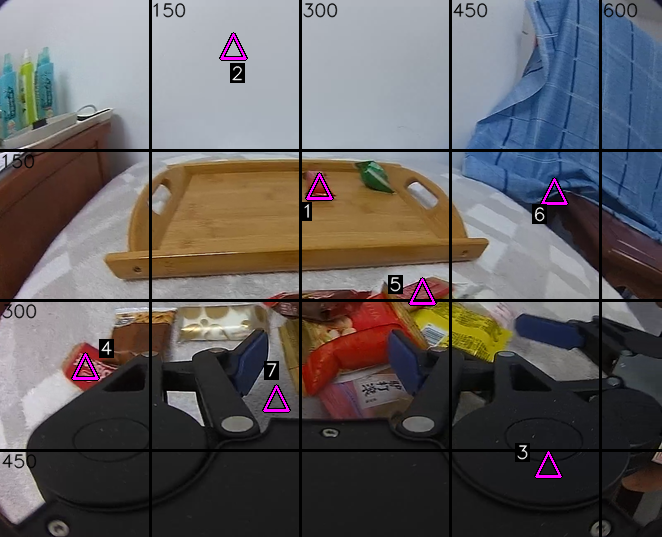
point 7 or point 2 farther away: point 2
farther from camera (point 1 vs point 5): point 1
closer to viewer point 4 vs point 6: point 4
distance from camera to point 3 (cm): 3.8
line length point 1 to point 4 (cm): 32.4
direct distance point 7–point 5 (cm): 14.7
